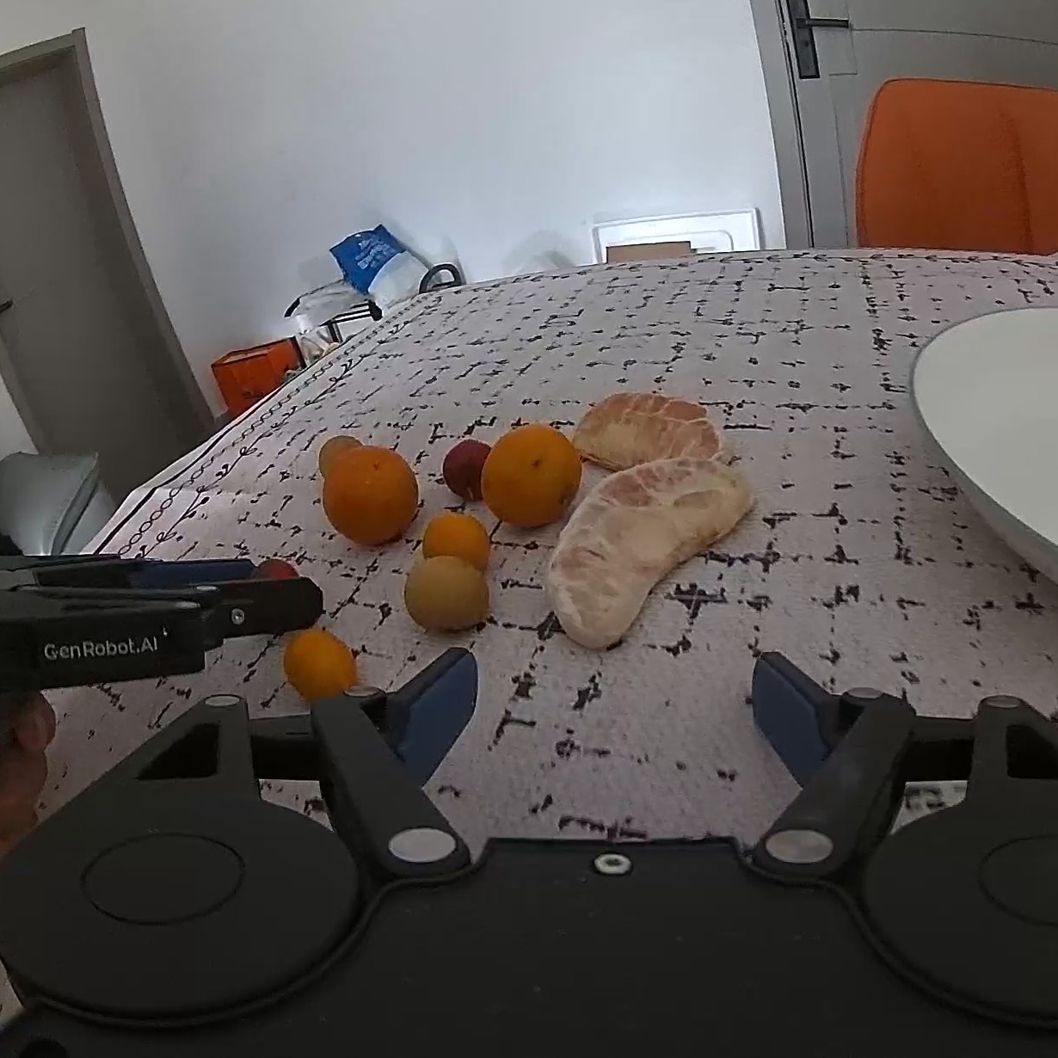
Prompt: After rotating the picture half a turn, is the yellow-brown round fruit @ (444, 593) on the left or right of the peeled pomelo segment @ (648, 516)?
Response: Right

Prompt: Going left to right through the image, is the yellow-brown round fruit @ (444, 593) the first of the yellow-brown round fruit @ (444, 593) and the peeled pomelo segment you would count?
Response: Yes

